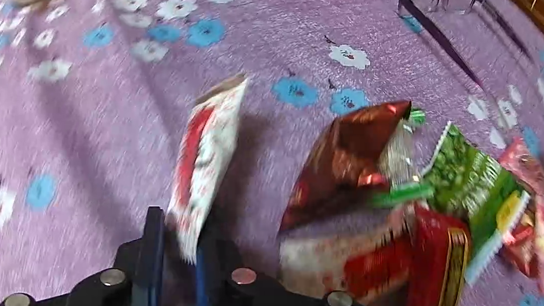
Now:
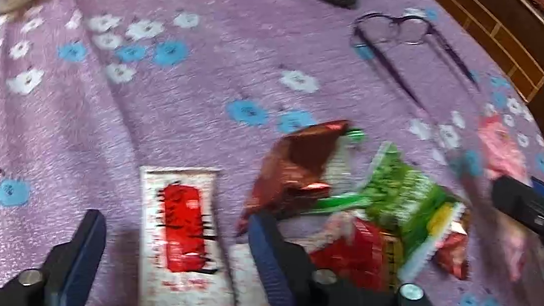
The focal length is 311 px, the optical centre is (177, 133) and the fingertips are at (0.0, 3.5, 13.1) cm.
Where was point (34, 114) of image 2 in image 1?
[61, 107]
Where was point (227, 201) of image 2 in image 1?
[275, 192]
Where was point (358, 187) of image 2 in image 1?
[420, 175]
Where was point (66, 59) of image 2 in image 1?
[93, 45]
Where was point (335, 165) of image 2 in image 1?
[395, 150]
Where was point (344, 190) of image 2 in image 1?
[405, 178]
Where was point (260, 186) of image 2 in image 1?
[309, 176]
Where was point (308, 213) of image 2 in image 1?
[366, 206]
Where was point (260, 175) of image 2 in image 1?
[309, 163]
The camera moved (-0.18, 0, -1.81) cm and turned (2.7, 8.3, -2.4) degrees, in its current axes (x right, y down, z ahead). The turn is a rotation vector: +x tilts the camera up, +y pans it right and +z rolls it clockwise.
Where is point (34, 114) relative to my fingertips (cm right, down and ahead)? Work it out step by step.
Same point in image 1: (61, 107)
Lens distortion: too large to triangulate
Estimated depth ≈ 17.9 cm
Right of the camera ≈ -9.0 cm
Down from the camera ≈ -1.2 cm
From the fingertips = (right, down, depth) - fingertips = (-9.0, -1.2, 17.9) - (0.0, 3.5, 13.1) = (-9.0, -4.7, 4.8) cm
Between the fingers? no
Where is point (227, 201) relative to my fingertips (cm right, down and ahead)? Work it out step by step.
Same point in image 1: (275, 192)
Lens distortion: small
Without the rotation = (275, 192) rotated by (-2.7, -8.3, 2.4) degrees = (225, 208)
Disparity in y = 208 - 201 = 7 px, too small to triangulate
Estimated depth ≈ 15.3 cm
Right of the camera = (x - centre x) · depth / focal length = (227 - 177) · 15.3 / 311 = 2.5 cm
Down from the camera = (y - centre y) · depth / focal length = (201 - 133) · 15.3 / 311 = 3.3 cm
From the fingertips = (right, down, depth) - fingertips = (2.5, 3.3, 15.3) - (0.0, 3.5, 13.1) = (2.5, -0.2, 2.2) cm
Between the fingers? no
